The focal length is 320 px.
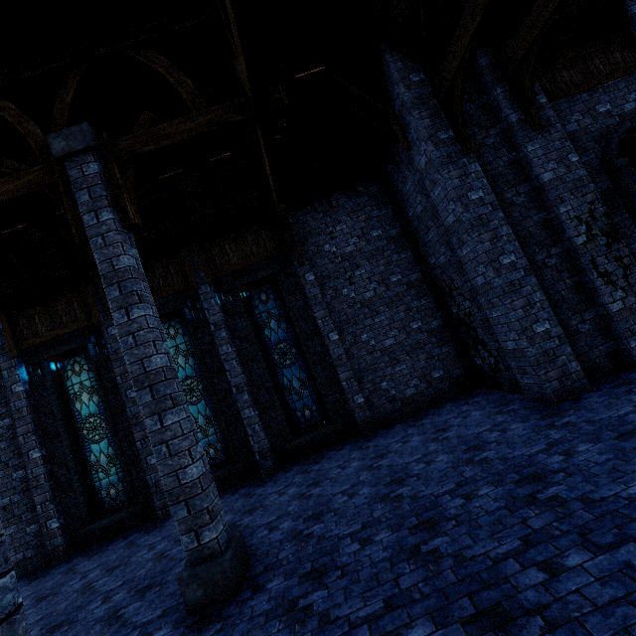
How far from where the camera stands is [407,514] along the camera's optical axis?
441 cm

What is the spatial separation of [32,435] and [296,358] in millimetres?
7698

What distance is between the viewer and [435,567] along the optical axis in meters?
3.28

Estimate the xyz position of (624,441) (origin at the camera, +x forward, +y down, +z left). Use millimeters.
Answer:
(4117, 1602, -3969)

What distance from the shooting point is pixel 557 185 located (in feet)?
21.9

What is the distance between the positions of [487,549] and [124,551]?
8.09 m

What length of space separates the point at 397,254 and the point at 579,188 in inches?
176

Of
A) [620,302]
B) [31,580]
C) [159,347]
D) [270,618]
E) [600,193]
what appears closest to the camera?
[270,618]

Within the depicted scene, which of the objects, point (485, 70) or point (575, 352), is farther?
point (485, 70)

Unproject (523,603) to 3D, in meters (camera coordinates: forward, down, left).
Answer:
(2.57, 2.31, -1.66)

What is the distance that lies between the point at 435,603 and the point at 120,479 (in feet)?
31.4

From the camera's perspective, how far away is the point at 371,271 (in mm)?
9766

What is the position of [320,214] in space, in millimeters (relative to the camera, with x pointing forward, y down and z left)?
(10016, -3271, -78)

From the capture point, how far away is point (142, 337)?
4641mm

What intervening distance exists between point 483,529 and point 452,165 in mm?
6487

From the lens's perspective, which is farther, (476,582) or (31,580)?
(31,580)

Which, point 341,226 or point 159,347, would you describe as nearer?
point 159,347

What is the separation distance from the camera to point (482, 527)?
11.8 feet

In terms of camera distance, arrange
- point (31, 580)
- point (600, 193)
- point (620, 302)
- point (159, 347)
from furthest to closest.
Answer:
point (31, 580), point (600, 193), point (620, 302), point (159, 347)

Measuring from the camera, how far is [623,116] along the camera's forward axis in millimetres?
7234

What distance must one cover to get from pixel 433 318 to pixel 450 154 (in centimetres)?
454

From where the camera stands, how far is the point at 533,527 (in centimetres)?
331

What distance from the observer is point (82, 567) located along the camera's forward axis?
291 inches
